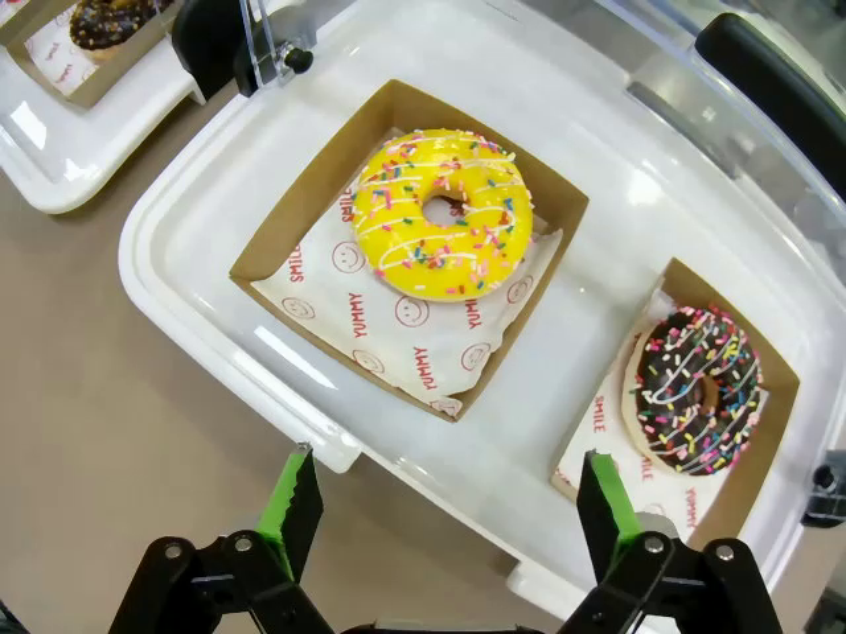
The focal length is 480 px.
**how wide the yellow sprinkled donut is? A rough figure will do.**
Close to 89 mm.

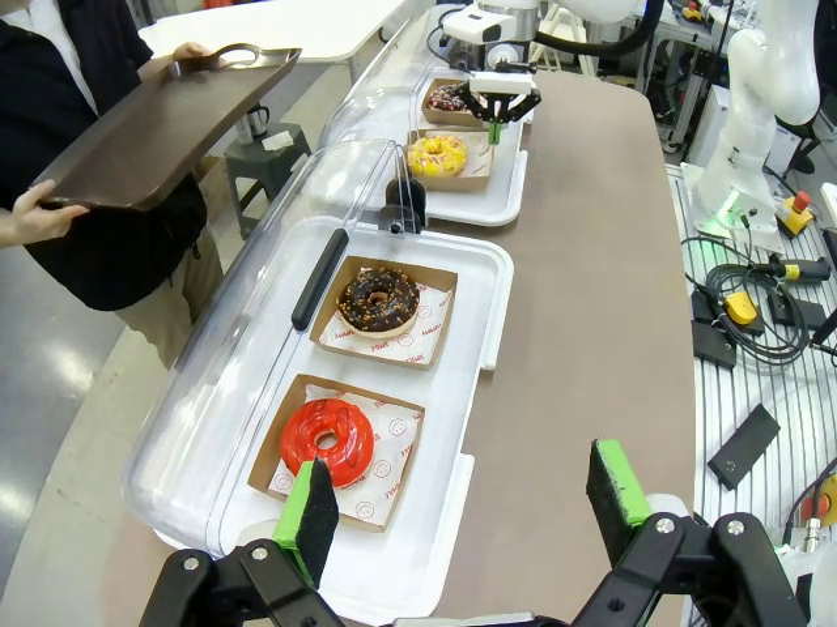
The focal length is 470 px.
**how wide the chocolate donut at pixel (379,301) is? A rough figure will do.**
Close to 89 mm.

